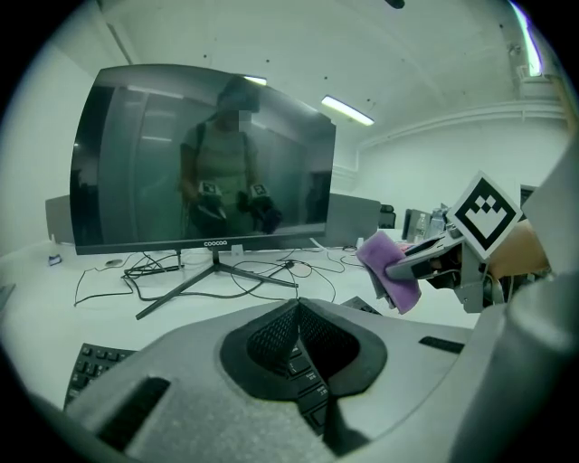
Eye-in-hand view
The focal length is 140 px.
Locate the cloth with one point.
(403, 291)
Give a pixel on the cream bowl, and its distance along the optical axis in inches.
I can't answer that: there isn't a cream bowl in the photo.
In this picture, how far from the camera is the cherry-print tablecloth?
I can't answer that: there isn't a cherry-print tablecloth in the photo.
